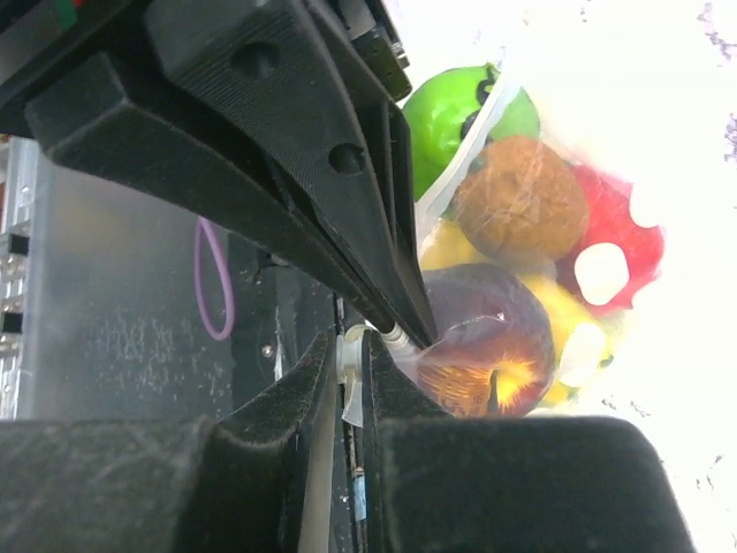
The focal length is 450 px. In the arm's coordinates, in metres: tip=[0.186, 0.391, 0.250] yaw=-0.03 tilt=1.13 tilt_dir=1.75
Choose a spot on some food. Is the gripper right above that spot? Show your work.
Food: at (521, 207)
Where the gripper would land: (483, 361)
Offset right in the image ≈ 0.052 m
Offset up in the image ≈ 0.060 m
Image right, in the arm's axes = (cos(yaw), sin(yaw)) = (cos(-0.03), sin(-0.03)) = (1.000, -0.030)
Image up, in the arm's axes = (-sin(yaw), cos(yaw)) = (0.030, 1.000)
Move = offset right * image right + offset up * image up = 0.052 * (1.000, -0.030) + 0.060 * (0.030, 1.000) = (0.054, 0.058) m
New position = tip + move = (0.186, 0.391) + (0.054, 0.058) = (0.240, 0.449) m
Length of the move = sqrt(0.054^2 + 0.058^2) = 0.079 m
Lined up (within 0.02 m)? 0.079 >= 0.02, so no
